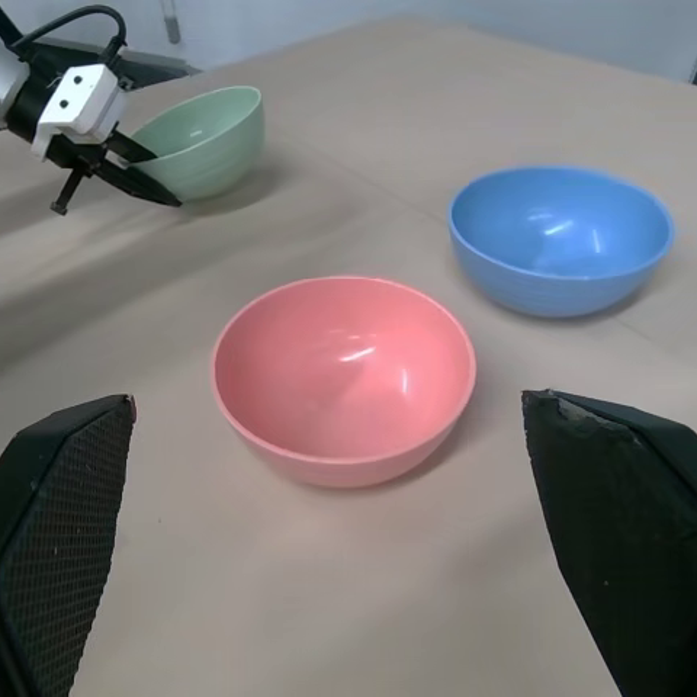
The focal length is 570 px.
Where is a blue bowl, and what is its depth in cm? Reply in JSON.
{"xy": [552, 240], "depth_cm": 39.5}
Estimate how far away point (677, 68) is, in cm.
77.4
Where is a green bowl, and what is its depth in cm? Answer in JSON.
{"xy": [193, 156], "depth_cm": 45.3}
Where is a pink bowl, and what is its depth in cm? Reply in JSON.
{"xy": [343, 376], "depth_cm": 33.9}
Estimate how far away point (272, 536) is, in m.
0.274
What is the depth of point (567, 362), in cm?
33.5
